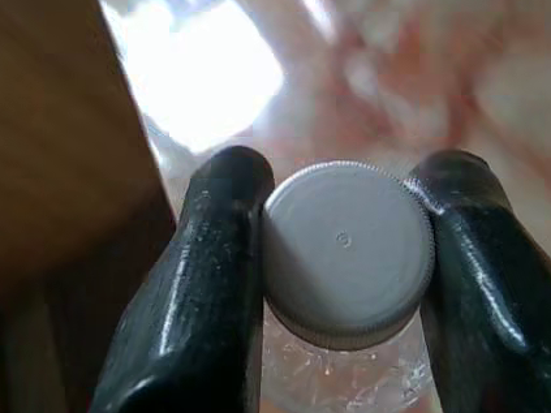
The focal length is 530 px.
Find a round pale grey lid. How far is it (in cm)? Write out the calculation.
Position in the image: (348, 242)
Endpoints: (347, 163), (347, 349)
Size in the image = 349 − 163 = 186 px
Real size ≈ 2.8 cm
Distance from the camera = focal length × real size ÷ size in the image = 530 × 2.8 ÷ 186 = 8.0 cm
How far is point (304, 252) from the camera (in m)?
0.080
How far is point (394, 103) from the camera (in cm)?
29.4
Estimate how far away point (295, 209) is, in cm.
8.3
